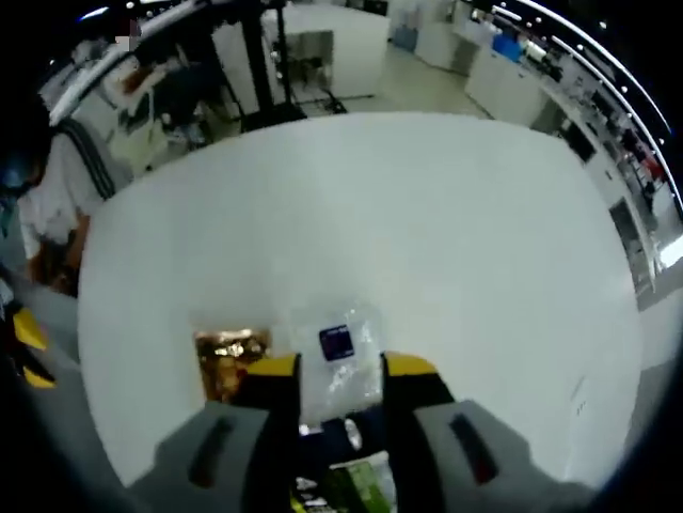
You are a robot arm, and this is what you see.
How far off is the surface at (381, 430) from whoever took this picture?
Somewhere near 120 mm.
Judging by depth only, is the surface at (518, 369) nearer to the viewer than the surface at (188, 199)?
yes
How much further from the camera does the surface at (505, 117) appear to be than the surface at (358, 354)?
The surface at (505, 117) is farther by 1363 mm.
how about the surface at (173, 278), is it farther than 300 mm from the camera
no
